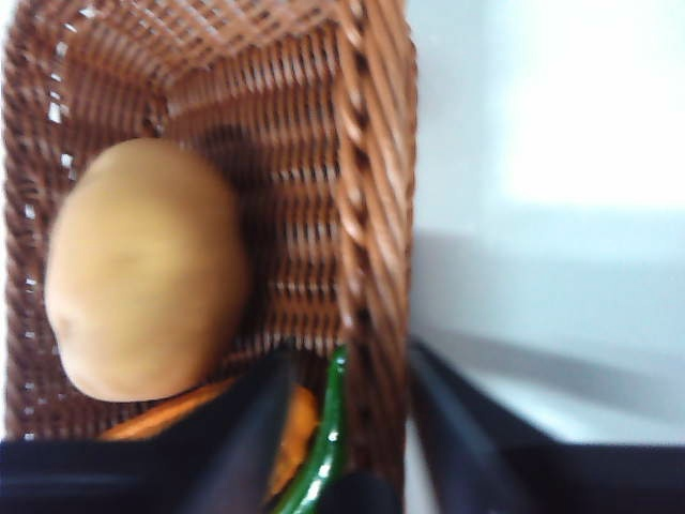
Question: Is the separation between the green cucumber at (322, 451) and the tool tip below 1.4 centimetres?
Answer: No

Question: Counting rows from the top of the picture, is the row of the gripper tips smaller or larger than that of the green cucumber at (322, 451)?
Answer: Smaller

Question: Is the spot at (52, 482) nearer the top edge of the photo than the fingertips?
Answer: No

